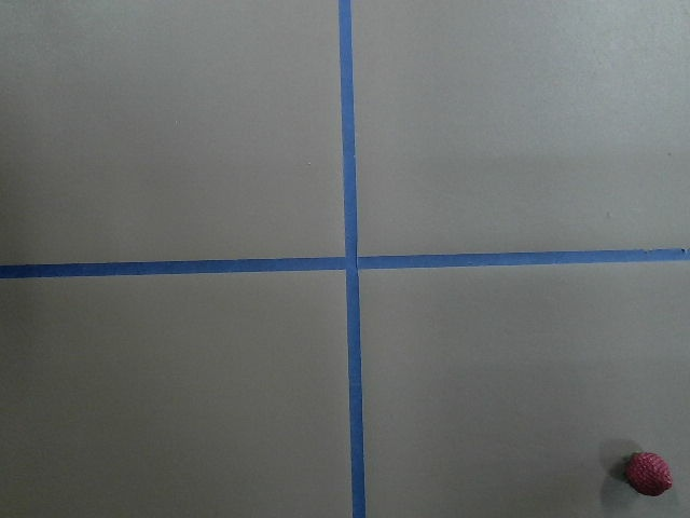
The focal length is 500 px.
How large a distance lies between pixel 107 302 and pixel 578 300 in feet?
1.20

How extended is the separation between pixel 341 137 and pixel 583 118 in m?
0.20

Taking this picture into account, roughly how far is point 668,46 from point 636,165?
0.336 ft

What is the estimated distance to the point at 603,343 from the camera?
15.46 inches

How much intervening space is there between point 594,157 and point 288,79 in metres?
0.25

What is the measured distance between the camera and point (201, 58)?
0.39 meters

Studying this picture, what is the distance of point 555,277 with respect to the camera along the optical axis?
394mm

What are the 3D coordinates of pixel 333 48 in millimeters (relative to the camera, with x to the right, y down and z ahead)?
(-9, -169, 397)

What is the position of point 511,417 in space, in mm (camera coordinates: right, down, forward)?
(128, 120, 388)

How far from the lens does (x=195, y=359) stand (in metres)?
0.38

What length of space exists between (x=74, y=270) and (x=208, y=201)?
0.376 ft

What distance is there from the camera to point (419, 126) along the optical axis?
0.40 meters

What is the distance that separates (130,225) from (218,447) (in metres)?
0.18

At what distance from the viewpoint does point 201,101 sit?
39.2 centimetres

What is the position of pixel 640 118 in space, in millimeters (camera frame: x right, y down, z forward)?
(237, -115, 401)

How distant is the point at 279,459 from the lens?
382 mm

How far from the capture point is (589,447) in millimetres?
388

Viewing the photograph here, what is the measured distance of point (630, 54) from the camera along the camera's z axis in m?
0.40
